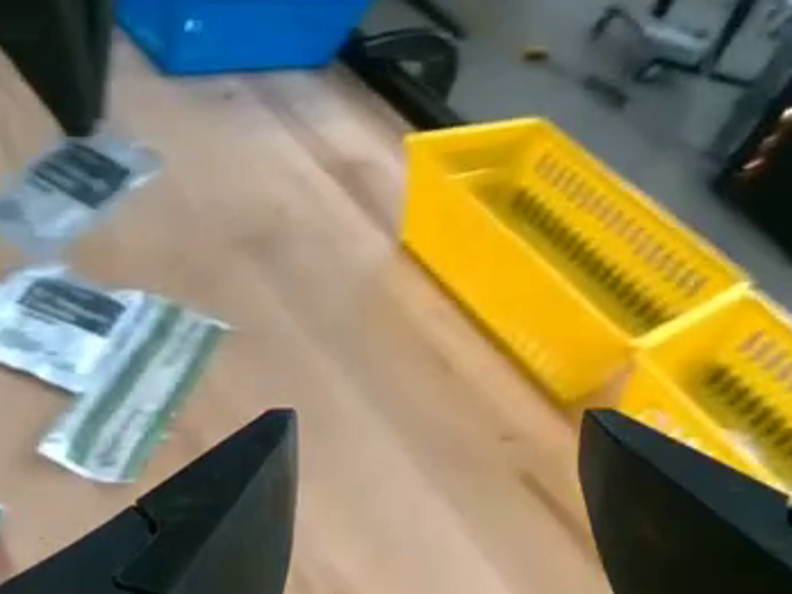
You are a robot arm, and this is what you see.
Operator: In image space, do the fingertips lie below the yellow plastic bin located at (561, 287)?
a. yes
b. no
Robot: a.
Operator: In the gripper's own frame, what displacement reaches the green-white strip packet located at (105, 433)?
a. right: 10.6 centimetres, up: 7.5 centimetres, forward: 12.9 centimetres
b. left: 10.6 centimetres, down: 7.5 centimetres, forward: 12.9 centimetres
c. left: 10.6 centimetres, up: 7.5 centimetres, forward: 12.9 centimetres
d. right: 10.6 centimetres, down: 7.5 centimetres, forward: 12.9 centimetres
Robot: b.
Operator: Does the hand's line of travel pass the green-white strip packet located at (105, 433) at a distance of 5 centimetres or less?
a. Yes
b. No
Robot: b.
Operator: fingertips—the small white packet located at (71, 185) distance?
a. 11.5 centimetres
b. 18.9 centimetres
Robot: b.
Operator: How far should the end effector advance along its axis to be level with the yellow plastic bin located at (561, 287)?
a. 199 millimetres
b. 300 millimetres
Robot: a.
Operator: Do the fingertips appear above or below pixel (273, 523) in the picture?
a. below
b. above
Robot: b.
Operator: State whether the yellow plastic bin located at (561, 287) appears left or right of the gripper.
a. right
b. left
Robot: a.
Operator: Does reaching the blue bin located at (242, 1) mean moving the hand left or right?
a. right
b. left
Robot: b.
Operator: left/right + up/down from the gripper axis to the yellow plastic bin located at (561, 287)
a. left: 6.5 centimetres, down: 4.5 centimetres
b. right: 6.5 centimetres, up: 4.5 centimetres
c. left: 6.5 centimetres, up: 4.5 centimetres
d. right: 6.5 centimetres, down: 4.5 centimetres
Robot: d.
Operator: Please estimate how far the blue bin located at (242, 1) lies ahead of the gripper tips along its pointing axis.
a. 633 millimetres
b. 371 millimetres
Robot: b.
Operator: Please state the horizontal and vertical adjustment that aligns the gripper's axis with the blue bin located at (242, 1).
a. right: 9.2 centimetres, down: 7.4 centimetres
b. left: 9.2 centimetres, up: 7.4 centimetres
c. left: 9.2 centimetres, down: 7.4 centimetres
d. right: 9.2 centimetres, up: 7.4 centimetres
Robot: b.
